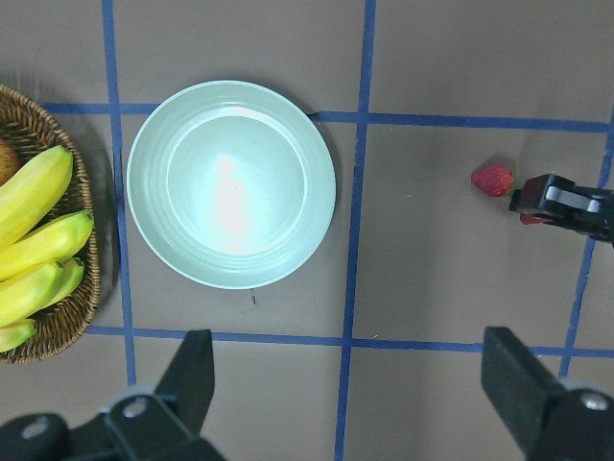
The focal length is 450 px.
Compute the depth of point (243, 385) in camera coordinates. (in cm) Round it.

Maybe 50 centimetres.

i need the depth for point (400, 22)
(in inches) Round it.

About 16 inches.

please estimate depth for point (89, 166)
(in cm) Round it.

Maybe 45 centimetres.

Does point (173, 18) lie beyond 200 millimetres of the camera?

yes

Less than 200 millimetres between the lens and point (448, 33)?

no

